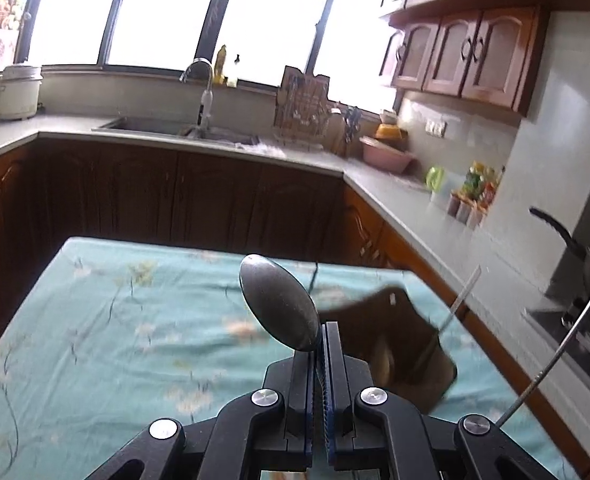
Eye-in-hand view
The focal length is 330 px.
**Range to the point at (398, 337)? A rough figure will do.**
0.35 metres

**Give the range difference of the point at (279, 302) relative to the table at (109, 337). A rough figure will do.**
-0.31 metres

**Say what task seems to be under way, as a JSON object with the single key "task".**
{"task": "moving a spoon-like utensil into or out of a brown container"}

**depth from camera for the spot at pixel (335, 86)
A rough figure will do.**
2.07 metres

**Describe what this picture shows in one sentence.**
A black gripper holds up a dark, spoon-like utensil beside a brown container on a table with a pale blue-green covering, in a kitchen with brown cabinets and a sink under the windows.

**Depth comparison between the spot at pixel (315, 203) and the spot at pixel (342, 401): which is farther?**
The spot at pixel (315, 203)

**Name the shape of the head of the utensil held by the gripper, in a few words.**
A rounded oval

